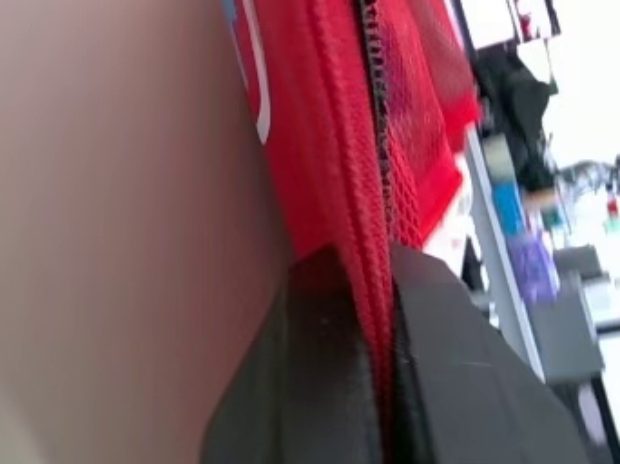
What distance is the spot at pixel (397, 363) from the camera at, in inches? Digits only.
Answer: 2.7
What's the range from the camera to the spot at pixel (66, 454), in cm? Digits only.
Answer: 10.1
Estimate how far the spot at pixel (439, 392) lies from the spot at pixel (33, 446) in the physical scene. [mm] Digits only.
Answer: 61
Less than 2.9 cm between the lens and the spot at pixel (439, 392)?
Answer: Nope.
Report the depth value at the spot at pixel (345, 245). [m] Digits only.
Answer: 0.072
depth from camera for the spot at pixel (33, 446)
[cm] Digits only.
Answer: 9.7
